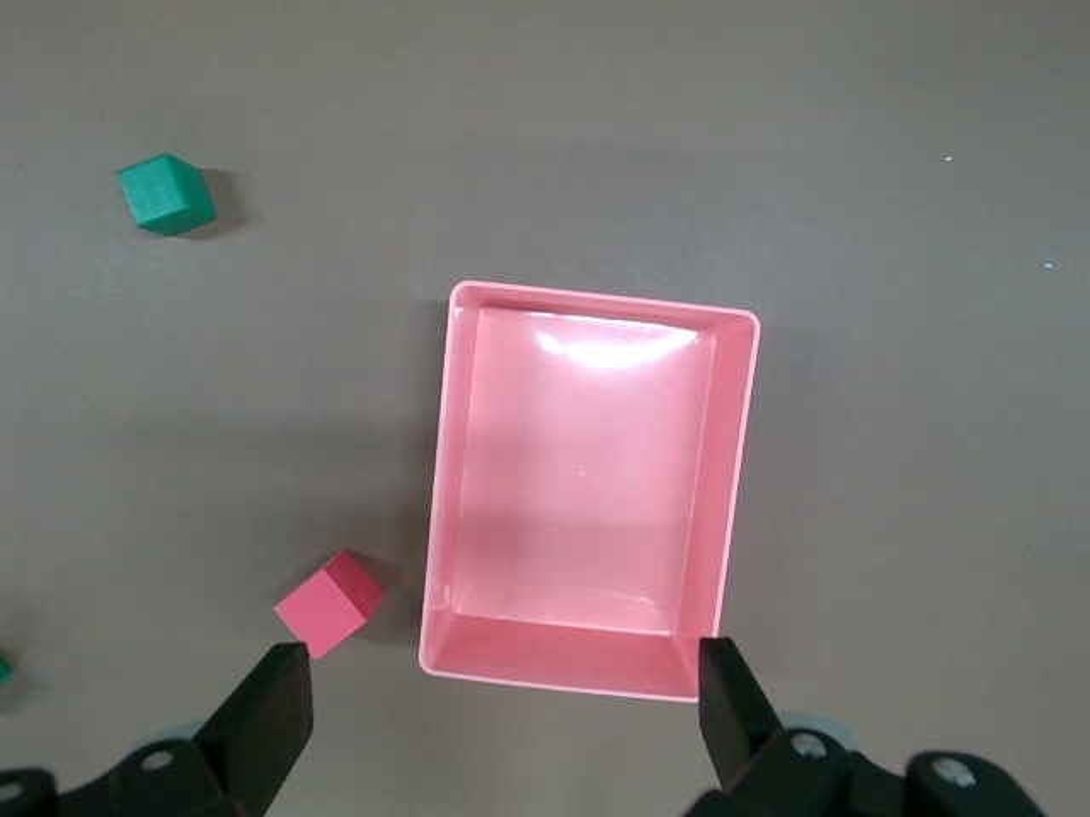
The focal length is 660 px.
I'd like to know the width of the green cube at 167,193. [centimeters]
6.9
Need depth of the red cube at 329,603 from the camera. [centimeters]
57.0
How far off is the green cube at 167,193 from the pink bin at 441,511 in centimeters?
35.5
